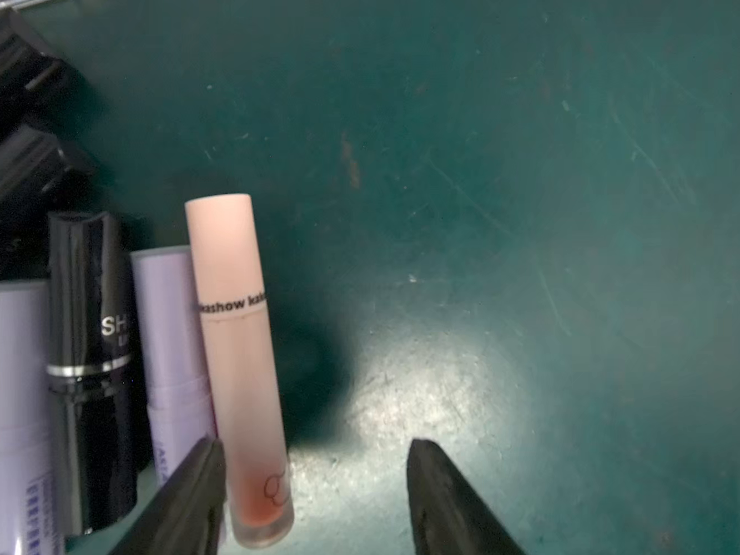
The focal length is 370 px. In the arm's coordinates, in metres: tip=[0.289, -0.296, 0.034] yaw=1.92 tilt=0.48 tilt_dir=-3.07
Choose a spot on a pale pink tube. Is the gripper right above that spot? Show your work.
Pale pink tube: at (237, 367)
Spot straight below the gripper: (305, 414)
Offset right in the picture ≈ -0.021 m
Offset up in the picture ≈ 0.019 m
Picture right, in the arm's axes = (cos(yaw), sin(yaw)) = (cos(1.92), sin(1.92)) = (-0.342, 0.940)
Picture up, in the arm's axes = (-sin(yaw), cos(yaw)) = (-0.940, -0.342)
Move = offset right × picture right + offset up × picture up = -0.021 × (-0.342, 0.940) + 0.019 × (-0.940, -0.342) = (-0.011, -0.026) m
Target = tip + move = (0.289, -0.296) + (-0.011, -0.026) = (0.278, -0.322) m
Length of the move = √((-0.011)² + (-0.026)²) = 0.028 m
Lined up (within 0.02 m)? 0.028 ≥ 0.02, so no
